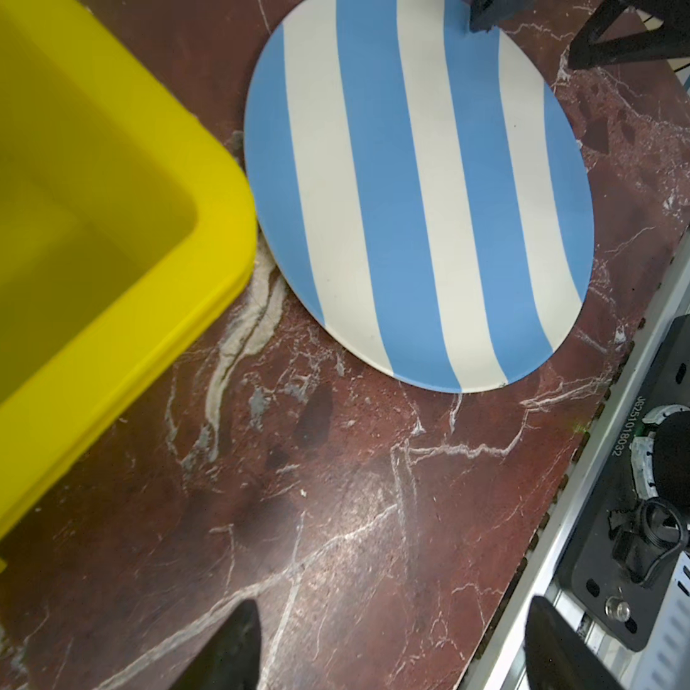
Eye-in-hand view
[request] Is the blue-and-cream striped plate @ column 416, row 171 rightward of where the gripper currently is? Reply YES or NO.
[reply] YES
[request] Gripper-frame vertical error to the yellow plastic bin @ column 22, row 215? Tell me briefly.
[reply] It's 68 mm up.
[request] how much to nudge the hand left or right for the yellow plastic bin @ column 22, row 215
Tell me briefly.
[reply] Close to 128 mm to the left.
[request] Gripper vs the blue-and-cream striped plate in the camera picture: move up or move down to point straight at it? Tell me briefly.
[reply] The gripper should go up.
